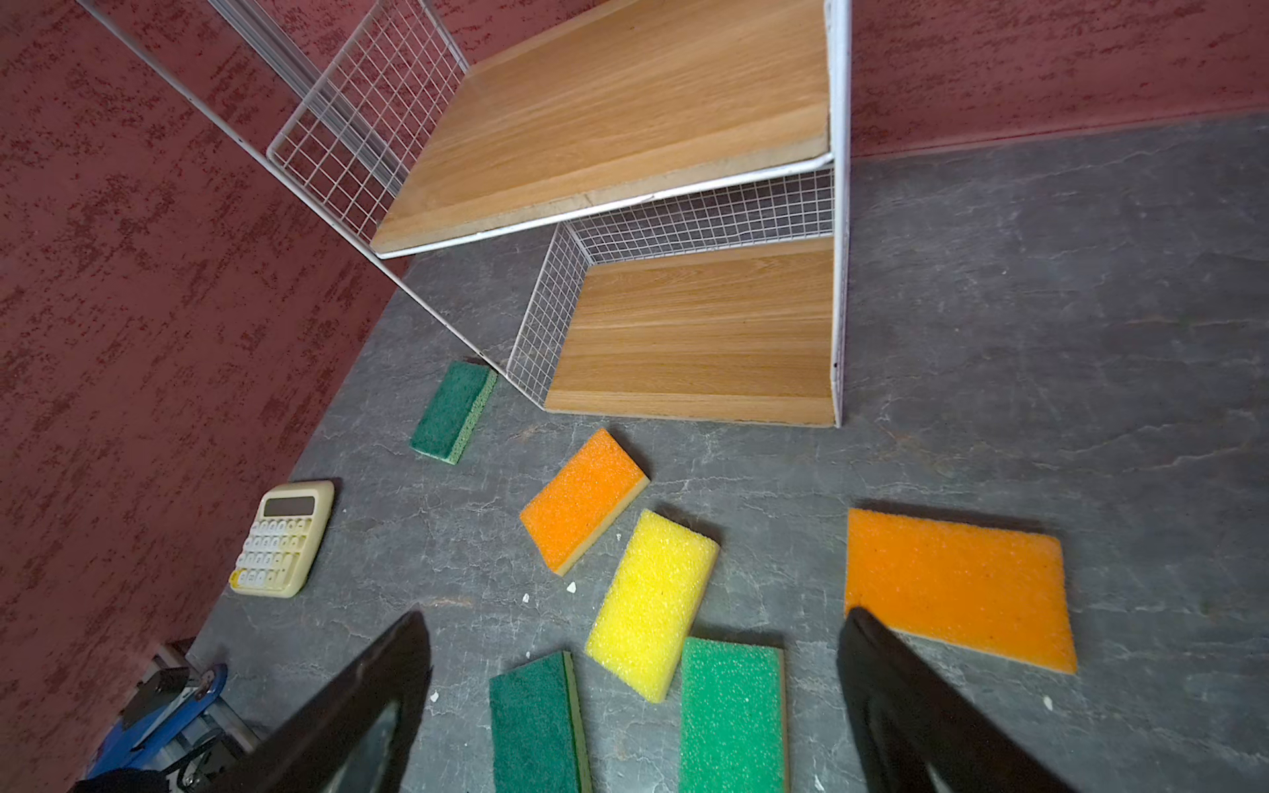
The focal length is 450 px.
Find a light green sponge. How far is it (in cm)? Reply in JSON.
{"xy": [733, 755], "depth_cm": 28.6}
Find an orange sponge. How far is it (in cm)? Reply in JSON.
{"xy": [601, 480], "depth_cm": 41.3}
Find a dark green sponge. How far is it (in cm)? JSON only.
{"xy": [443, 433], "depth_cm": 52.5}
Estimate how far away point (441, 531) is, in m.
0.487
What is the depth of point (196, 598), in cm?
61.7
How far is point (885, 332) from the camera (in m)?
0.389
